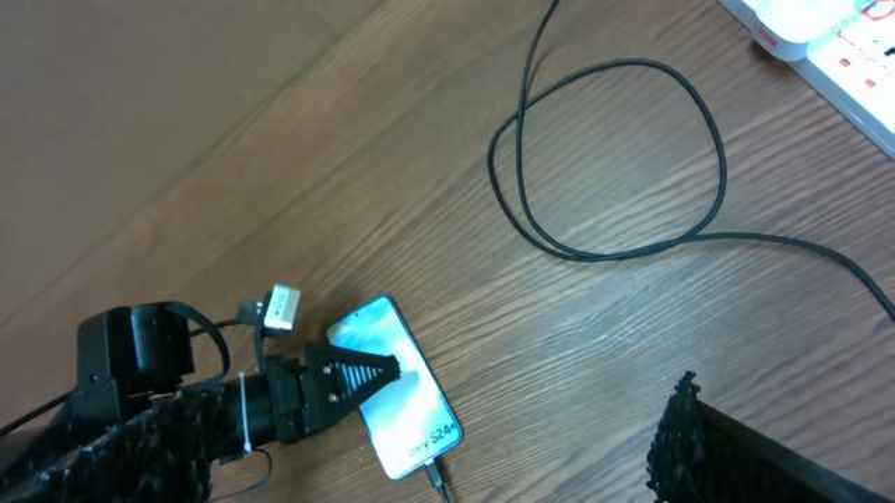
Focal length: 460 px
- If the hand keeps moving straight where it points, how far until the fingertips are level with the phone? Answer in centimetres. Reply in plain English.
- Measured along the approach axis, the fingertips are short of the phone by 24.9 cm.
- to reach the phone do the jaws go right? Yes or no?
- No.
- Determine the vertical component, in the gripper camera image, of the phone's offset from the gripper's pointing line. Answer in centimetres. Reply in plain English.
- The gripper-frame vertical offset from the gripper line to the phone comes out to 24.8 cm down.
